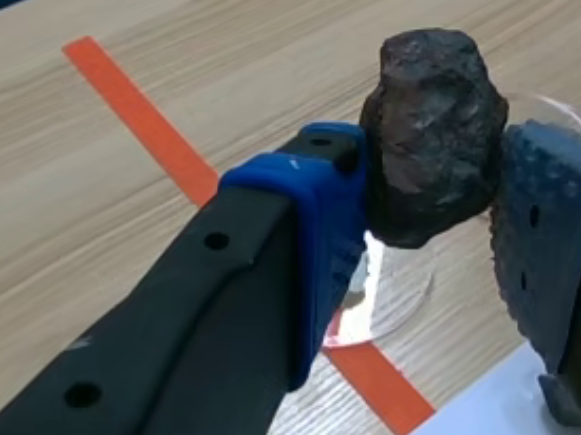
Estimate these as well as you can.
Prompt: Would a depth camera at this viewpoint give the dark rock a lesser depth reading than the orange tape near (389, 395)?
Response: yes

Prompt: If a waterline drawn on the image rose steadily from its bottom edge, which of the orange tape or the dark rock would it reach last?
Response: the dark rock

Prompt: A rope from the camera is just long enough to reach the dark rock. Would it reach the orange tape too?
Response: no

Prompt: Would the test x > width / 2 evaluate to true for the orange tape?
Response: yes

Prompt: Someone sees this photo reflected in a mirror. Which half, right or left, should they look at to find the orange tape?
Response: left

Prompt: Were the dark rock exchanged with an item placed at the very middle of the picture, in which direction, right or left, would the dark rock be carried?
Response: left

